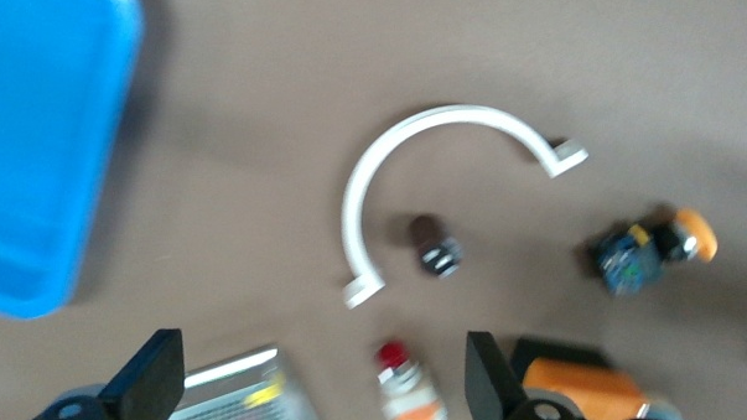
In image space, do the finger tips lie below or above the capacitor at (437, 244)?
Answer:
In the image, the finger tips are below the capacitor at (437, 244).
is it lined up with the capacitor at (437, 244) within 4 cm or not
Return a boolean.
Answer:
False
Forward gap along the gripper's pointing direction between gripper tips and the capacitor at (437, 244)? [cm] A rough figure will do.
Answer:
I'd say 15 cm.
